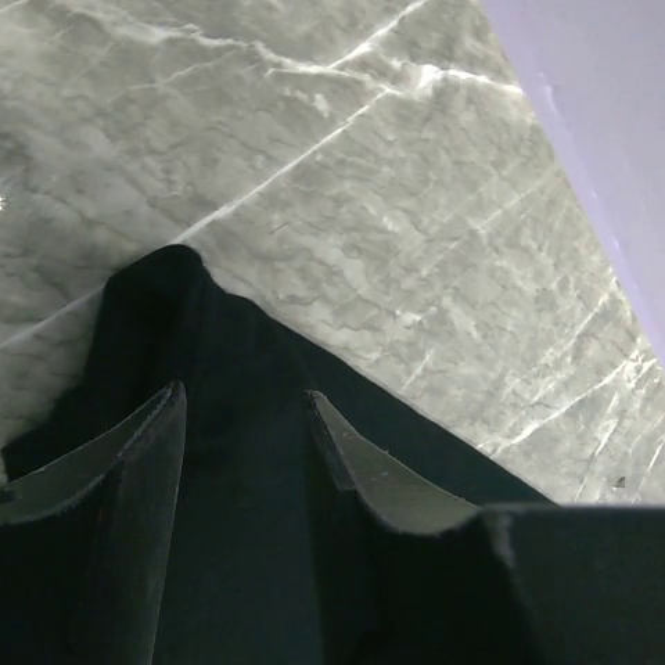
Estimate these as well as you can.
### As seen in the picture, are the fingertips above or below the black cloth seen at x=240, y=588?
Above.

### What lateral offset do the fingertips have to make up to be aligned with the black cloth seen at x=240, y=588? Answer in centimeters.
Left: 0.4 cm.

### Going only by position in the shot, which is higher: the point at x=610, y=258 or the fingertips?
The point at x=610, y=258.

